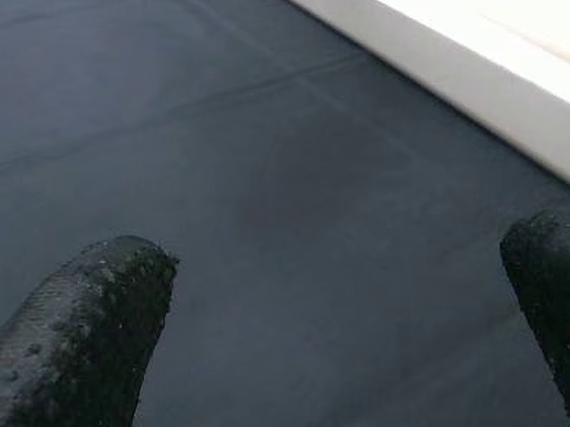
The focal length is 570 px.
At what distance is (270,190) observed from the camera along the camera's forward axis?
0.23 m

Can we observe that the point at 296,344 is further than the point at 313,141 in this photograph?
No

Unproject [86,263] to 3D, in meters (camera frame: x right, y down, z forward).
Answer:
(-0.029, 0.007, 0.082)

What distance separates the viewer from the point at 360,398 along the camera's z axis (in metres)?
0.16

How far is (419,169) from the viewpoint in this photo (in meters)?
0.24

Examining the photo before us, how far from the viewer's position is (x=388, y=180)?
0.23 meters

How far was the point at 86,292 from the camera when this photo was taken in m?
0.08

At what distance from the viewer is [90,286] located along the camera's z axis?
0.252 feet

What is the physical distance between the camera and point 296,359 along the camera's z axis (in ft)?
0.56

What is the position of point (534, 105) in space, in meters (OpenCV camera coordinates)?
(0.112, -0.049, 0.246)

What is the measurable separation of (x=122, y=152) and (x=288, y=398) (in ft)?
0.49

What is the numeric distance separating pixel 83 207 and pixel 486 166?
0.17 metres

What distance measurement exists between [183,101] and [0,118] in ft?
0.30

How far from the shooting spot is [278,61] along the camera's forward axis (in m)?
0.32

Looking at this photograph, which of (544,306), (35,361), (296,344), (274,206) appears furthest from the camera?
(274,206)

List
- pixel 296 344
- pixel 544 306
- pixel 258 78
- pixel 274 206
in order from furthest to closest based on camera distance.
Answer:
pixel 258 78
pixel 274 206
pixel 296 344
pixel 544 306

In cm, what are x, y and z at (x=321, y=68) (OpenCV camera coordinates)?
(2.1, -8.2, 31.4)

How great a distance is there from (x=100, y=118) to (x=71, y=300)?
227 mm

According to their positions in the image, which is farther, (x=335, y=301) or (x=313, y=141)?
(x=313, y=141)

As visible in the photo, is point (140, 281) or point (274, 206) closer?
point (140, 281)

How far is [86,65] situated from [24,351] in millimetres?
295

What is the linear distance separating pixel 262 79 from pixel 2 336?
256mm

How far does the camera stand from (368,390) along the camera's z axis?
6.32 inches
